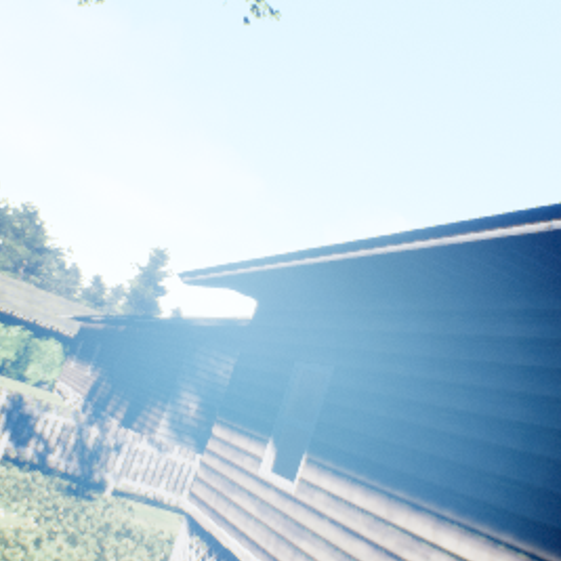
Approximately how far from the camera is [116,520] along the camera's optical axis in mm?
12118

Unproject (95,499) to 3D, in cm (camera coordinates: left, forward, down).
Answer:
(376, 1332, 444)

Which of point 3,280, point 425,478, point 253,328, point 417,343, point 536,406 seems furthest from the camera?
point 3,280

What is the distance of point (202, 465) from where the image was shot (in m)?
10.7

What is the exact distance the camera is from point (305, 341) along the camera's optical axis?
365 inches

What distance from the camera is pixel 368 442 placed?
7.18 m

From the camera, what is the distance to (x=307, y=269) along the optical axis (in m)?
7.46

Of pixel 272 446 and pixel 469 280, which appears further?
pixel 272 446

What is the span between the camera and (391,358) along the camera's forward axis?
7.41 m

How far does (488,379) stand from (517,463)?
0.85 meters

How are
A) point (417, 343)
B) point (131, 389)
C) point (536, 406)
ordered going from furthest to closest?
point (131, 389) > point (417, 343) > point (536, 406)

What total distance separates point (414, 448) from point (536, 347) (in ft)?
5.11

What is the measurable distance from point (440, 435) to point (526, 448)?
1.00 m

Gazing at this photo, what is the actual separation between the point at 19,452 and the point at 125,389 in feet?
32.8

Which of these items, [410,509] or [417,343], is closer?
[410,509]

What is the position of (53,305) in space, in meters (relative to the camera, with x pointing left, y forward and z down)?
(15.25, 43.90, 1.77)

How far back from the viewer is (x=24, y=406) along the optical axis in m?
13.7

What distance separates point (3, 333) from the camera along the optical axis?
37.1 m

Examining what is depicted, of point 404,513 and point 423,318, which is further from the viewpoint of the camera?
point 423,318

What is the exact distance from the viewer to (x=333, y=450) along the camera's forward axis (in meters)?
7.69

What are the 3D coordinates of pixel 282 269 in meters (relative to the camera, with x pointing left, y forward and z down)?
(0.00, 7.88, -0.11)

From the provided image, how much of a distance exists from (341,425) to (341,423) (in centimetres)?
3

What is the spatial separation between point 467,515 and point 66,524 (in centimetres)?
710
